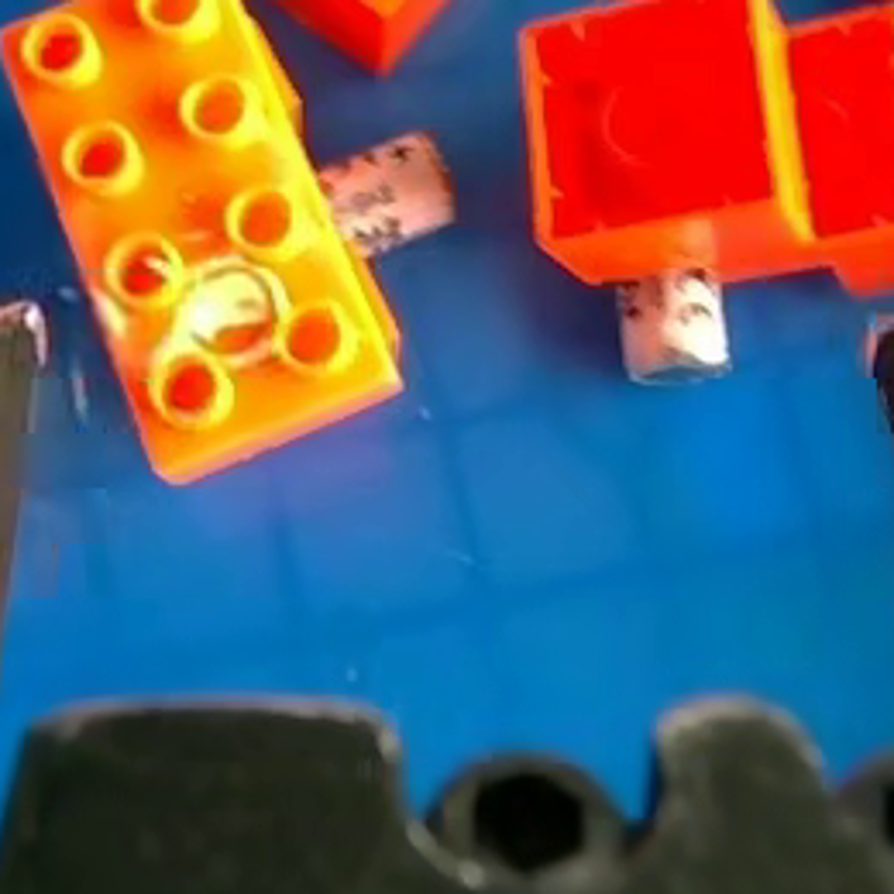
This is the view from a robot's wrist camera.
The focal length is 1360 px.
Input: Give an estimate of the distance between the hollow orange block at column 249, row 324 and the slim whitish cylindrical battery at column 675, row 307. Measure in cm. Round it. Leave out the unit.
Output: 6
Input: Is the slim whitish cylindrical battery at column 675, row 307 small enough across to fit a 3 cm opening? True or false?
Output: True.
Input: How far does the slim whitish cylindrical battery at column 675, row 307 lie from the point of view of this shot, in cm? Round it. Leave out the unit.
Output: 18
